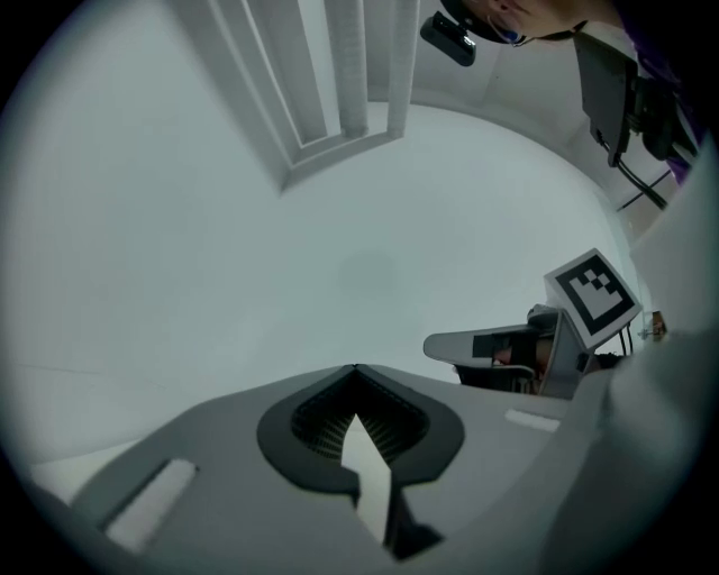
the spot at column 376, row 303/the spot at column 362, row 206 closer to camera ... The spot at column 376, row 303
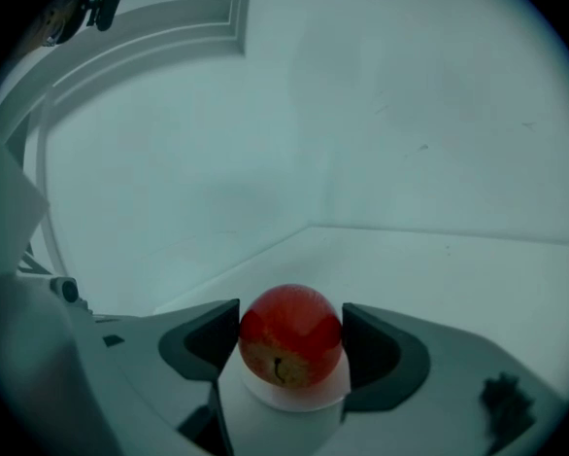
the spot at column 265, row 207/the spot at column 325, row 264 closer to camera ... The spot at column 325, row 264
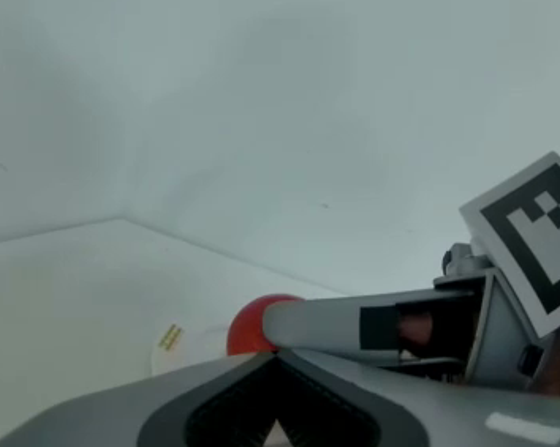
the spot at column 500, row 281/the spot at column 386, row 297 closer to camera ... The spot at column 500, row 281
